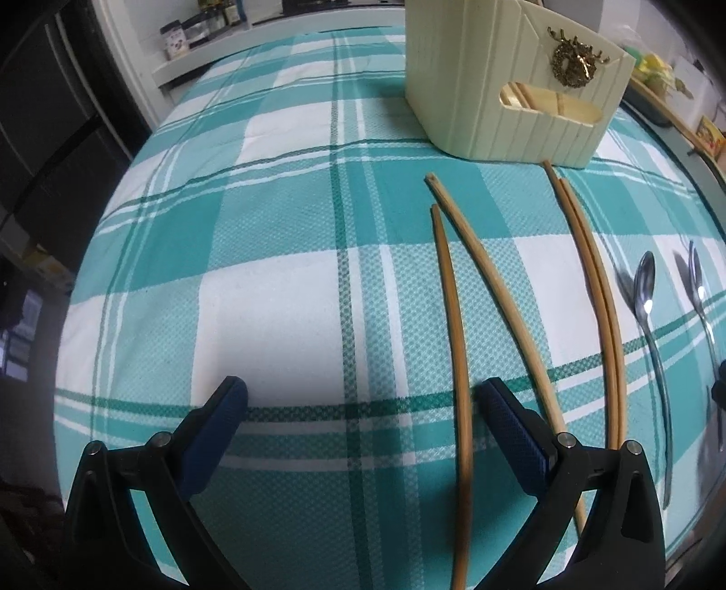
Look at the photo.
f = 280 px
Q1. Give me the range from the camera to the spot at pixel (497, 92). Answer in m.
A1. 0.116

Q2. Give me the range from the camera to the spot at pixel (233, 302). Answer in m.
A2. 0.134

Q3. Give me the range from the camera to the spot at pixel (335, 248). Answer in m.
A3. 0.143

Q4. Give me the range from the camera to the spot at pixel (357, 404). Answer in m.
A4. 0.110

Q5. Give me the range from the camera to the spot at pixel (149, 223). Answer in m.
A5. 0.171

Q6. Give me the range from the camera to the spot at pixel (131, 288). Answer in m.
A6. 0.146

